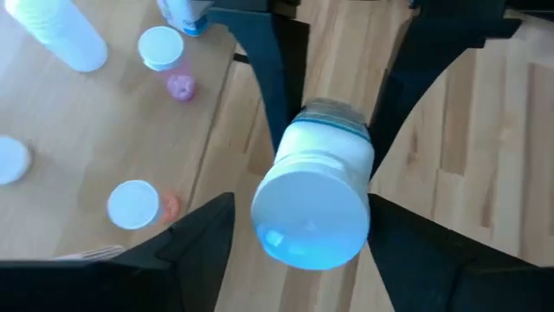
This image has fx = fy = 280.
Operator: If one person said the pink bottle at (165, 55) is left of the cap at (312, 212) and another said the cap at (312, 212) is left of the pink bottle at (165, 55), which claim would be right, the second claim or the first claim?
Robot: the first claim
Operator: Ranked by vertical place in the image, with rank 1 nearest the top edge, which of the pink bottle at (165, 55) or the cap at (312, 212) has the lower-numbered rank?
Robot: the pink bottle
Operator: Measuring how far the pink bottle at (165, 55) is from the cap at (312, 212), with the tape's end hooked on the pink bottle at (165, 55), which way does the tape run across the photo: left or right?
Robot: right
Operator: If the shelf board at (87, 147) were pushed a little toward the right edge of the frame, would it get farther from the centre?
Robot: no
Operator: Would the cap at (312, 212) need a longer hook than the pink bottle at (165, 55) to pull it in to the camera?
Robot: no
